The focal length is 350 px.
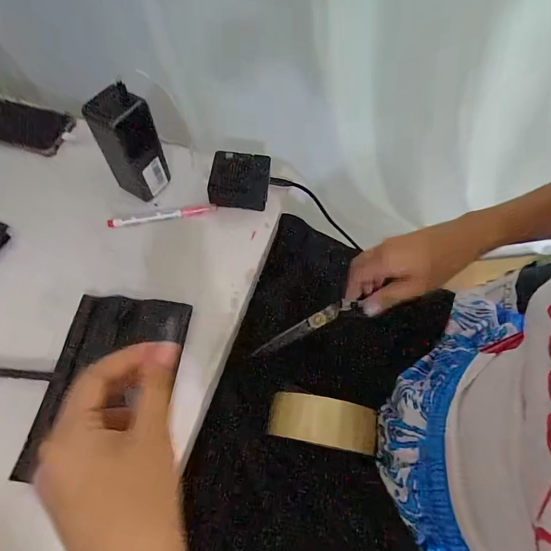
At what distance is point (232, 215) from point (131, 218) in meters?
0.13

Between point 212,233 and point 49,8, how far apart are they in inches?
24.42

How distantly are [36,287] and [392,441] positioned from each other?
0.44 meters

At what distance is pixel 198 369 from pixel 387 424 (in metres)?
0.22

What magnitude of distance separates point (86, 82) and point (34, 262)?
598mm

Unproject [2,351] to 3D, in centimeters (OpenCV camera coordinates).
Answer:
(-29.7, 8.3, 38.5)

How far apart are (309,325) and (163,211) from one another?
0.25 metres

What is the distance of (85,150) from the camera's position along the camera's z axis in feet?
1.50

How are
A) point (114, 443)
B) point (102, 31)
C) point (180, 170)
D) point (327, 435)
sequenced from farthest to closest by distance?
point (102, 31) → point (180, 170) → point (327, 435) → point (114, 443)

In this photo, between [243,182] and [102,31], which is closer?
[243,182]

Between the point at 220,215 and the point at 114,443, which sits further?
the point at 220,215

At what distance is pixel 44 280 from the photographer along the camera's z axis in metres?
0.42

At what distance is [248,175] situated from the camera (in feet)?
1.55

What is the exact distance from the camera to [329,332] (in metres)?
0.47

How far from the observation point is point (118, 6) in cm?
60.0

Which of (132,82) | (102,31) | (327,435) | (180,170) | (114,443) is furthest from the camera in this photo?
(132,82)

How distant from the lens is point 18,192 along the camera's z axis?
1.508ft

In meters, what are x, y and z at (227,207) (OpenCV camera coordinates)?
(-0.065, -0.091, 0.474)

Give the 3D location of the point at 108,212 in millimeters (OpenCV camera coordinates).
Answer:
(-215, -81, 456)

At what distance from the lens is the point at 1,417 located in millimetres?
347

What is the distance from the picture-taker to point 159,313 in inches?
15.57

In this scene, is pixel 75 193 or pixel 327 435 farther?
pixel 75 193

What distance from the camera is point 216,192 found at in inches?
18.37
